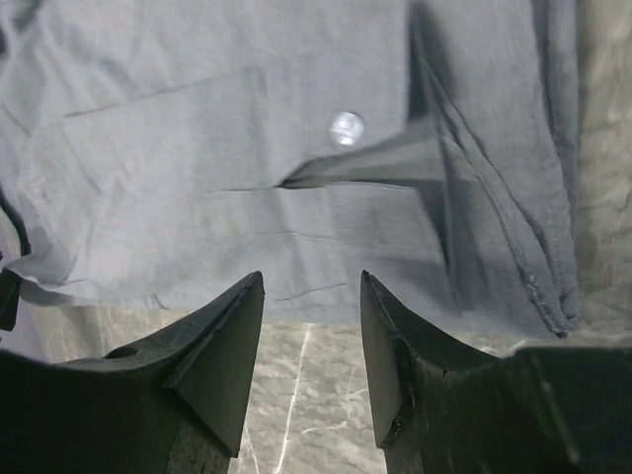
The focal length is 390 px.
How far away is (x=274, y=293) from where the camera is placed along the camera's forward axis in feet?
0.758

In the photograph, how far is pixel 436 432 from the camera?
0.188 feet

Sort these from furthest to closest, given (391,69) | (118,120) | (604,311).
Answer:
(118,120) > (391,69) > (604,311)

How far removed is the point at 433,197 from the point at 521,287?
4.7cm

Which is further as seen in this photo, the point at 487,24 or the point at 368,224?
the point at 368,224

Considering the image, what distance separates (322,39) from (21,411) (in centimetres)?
16.9

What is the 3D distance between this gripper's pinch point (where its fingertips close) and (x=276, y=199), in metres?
0.071

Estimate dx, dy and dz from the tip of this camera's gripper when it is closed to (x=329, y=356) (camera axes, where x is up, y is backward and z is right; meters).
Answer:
(-0.050, -0.068, 0.008)

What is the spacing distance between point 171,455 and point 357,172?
0.132 m

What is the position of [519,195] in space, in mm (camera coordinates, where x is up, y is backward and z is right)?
(14, -135, 69)

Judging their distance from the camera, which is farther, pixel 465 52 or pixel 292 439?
pixel 292 439

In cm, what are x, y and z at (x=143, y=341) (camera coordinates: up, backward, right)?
(-2.3, -8.5, -4.0)

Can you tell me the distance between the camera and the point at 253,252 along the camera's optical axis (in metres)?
0.228

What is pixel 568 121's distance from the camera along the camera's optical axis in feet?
0.396

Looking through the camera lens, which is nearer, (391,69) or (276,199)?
(391,69)

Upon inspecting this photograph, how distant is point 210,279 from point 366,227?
13.0 cm

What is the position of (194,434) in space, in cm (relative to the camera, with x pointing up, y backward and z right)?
(-3.9, -7.4, -2.5)

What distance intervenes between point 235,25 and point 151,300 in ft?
0.732

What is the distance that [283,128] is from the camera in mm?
195

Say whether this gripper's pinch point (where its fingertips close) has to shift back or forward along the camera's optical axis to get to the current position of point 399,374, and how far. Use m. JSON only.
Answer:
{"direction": "back", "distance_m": 0.077}

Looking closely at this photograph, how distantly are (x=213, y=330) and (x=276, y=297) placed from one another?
14.1 cm

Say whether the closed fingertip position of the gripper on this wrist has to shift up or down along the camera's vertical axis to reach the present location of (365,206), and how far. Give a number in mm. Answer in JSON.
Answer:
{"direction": "up", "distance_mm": 31}

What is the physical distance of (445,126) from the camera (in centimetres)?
14.5

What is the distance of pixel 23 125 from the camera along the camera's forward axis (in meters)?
0.438

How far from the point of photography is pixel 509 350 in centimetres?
15.2

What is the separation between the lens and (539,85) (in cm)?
12.3

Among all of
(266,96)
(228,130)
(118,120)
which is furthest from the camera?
(118,120)
